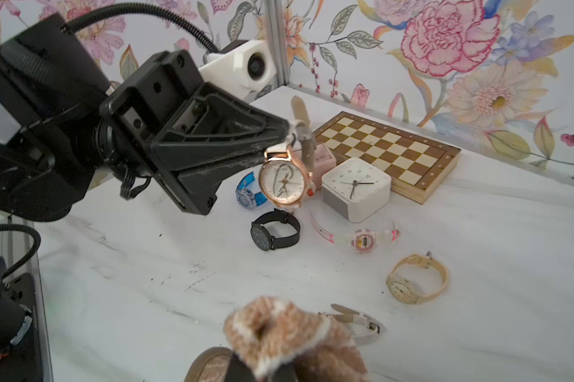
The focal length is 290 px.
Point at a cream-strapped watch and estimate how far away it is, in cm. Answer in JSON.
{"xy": [400, 286], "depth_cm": 35.1}
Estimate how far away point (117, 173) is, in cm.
21.9
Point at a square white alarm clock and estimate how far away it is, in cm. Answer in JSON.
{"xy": [354, 184], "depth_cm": 46.5}
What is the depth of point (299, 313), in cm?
8.0
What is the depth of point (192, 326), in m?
0.380
